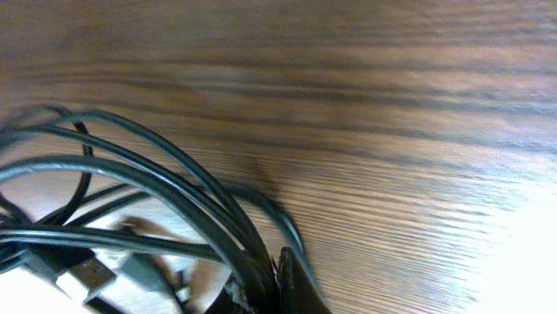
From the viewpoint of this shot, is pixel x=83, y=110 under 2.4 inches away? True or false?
false
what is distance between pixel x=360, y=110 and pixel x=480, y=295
roughly 3.1 inches
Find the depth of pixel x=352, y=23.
About 3.4 inches.
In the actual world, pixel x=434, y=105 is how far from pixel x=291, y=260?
approx 2.5 inches
